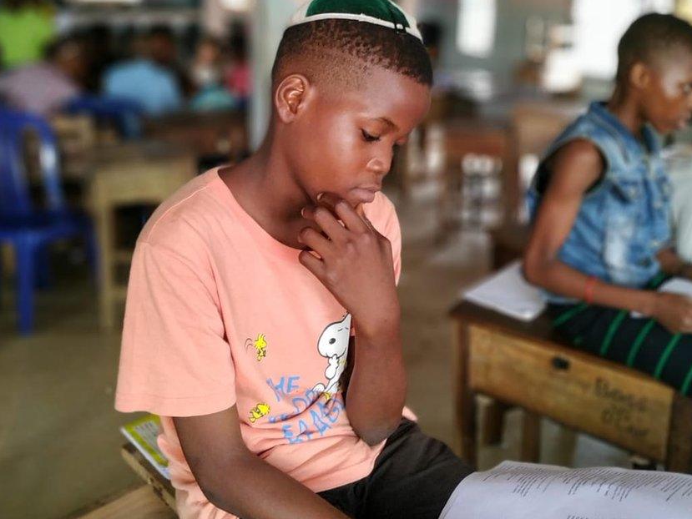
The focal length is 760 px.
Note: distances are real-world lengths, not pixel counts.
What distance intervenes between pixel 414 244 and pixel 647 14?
3.08 m

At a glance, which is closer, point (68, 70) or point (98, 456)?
point (98, 456)

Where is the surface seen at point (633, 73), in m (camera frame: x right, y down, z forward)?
(0.63, -0.41, 1.63)

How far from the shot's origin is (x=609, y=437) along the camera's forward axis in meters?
1.68

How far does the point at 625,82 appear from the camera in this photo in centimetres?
167

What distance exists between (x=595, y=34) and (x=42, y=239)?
15.9ft

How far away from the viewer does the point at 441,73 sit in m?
7.36

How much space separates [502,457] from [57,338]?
76.6 inches

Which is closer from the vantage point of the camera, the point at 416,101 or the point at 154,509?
the point at 416,101

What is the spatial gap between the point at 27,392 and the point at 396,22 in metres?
2.25

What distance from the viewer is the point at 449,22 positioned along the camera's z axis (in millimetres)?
9579

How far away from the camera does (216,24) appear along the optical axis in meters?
9.75

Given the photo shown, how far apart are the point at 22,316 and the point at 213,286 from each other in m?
2.51

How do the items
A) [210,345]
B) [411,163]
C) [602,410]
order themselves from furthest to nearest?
[411,163] > [602,410] > [210,345]

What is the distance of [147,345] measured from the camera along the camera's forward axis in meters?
1.04

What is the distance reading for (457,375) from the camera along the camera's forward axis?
6.36ft

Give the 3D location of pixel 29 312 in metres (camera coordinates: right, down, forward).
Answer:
(-1.35, 0.23, 3.27)

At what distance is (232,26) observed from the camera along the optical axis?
9.26 metres

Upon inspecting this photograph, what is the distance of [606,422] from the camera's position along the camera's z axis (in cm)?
167

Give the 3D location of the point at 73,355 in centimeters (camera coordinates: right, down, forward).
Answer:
(-110, 38, 307)

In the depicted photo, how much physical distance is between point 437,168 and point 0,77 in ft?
11.9

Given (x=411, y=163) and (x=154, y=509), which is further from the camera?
(x=411, y=163)

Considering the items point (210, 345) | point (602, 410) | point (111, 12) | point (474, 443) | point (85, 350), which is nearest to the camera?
point (210, 345)
